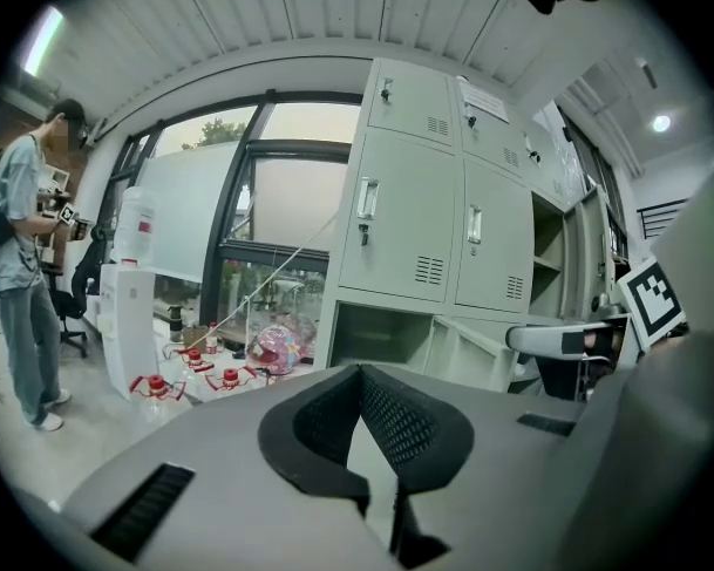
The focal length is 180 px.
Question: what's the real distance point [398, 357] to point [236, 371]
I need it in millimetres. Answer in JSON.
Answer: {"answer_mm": 709}

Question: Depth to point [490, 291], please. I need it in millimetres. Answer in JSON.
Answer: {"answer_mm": 420}

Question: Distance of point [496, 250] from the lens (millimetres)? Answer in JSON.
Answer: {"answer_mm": 418}

